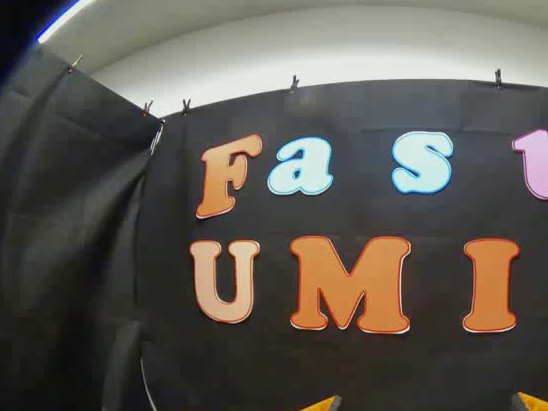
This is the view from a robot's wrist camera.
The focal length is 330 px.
- I need to know which is nearer the camera, the point at (x=467, y=238) or the point at (x=166, y=311).
- The point at (x=467, y=238).
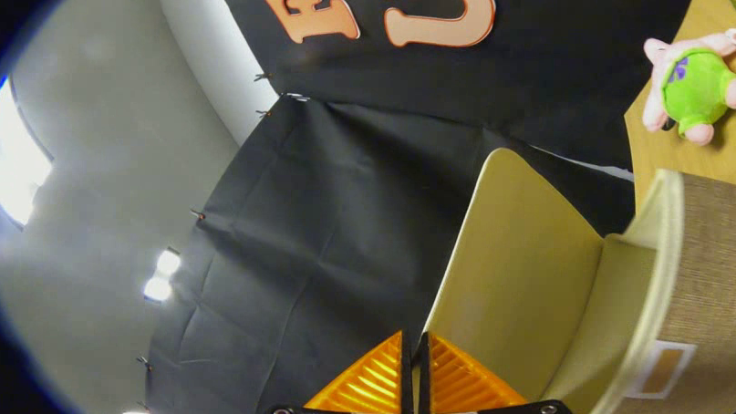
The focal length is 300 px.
- I need to know which is nearer the camera, the point at (x=559, y=127) or the point at (x=177, y=85).
- The point at (x=559, y=127).
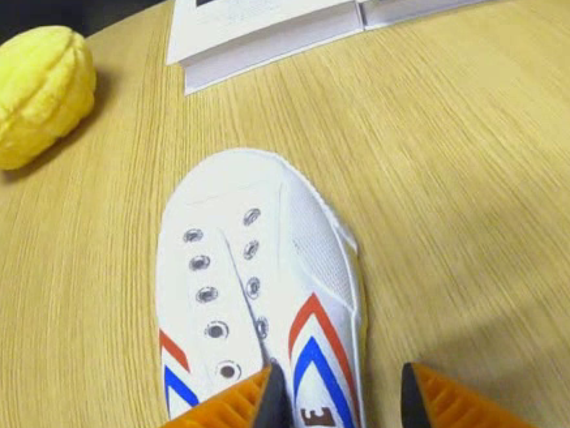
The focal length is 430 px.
- I need to know which is nearer the camera, the point at (x=351, y=146) or the point at (x=102, y=180).
- The point at (x=351, y=146).
